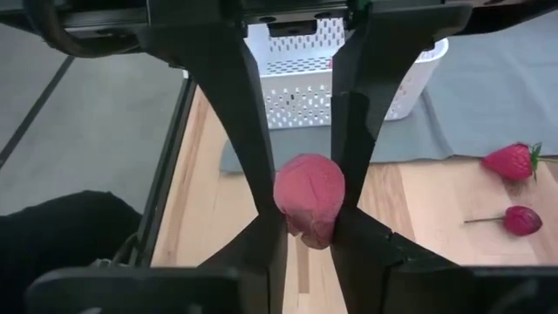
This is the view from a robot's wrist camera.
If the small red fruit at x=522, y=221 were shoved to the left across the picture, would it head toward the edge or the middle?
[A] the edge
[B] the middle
B
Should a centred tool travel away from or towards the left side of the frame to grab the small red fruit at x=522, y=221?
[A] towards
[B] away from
B
